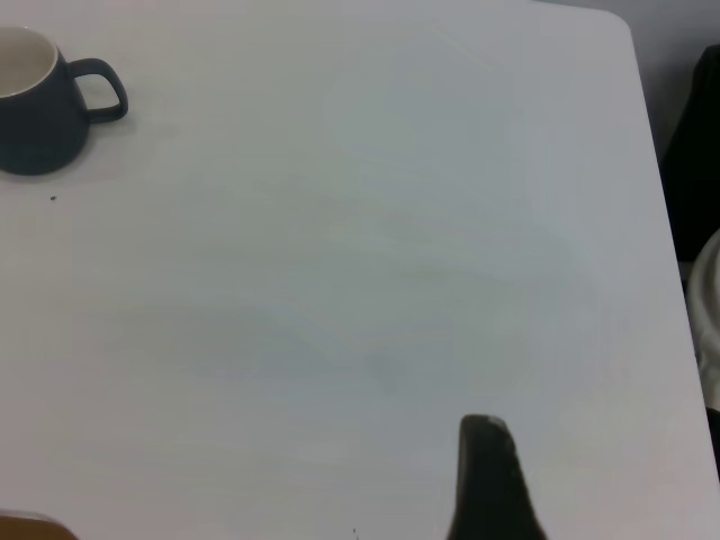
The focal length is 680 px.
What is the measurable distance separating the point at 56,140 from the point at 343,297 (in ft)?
0.827

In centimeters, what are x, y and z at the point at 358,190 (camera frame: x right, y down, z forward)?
(0.4, -7.2, 57.9)

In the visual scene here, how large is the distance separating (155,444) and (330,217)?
0.728ft

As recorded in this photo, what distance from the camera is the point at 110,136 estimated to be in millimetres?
588

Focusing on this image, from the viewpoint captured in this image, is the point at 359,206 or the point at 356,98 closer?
the point at 359,206

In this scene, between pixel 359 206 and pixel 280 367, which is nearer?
pixel 280 367

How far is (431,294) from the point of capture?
532mm

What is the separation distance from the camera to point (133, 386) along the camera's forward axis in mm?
478

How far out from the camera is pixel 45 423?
46.1cm

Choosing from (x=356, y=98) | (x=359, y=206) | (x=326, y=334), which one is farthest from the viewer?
(x=356, y=98)

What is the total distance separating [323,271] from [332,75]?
0.214m

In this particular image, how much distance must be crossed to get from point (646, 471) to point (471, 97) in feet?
1.173

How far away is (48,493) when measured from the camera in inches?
17.30

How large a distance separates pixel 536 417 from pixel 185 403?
24.6 cm

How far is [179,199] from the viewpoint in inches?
22.06

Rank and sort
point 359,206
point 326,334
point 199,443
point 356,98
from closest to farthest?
1. point 199,443
2. point 326,334
3. point 359,206
4. point 356,98

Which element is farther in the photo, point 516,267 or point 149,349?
point 516,267

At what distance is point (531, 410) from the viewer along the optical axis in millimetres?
490

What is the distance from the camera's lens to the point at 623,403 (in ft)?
1.633

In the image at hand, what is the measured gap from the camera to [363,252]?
21.56 inches

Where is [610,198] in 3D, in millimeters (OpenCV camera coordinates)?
(220, -67, 592)

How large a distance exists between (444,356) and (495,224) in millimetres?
131

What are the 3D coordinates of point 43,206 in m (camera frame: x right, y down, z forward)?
(-0.246, -0.055, 0.548)
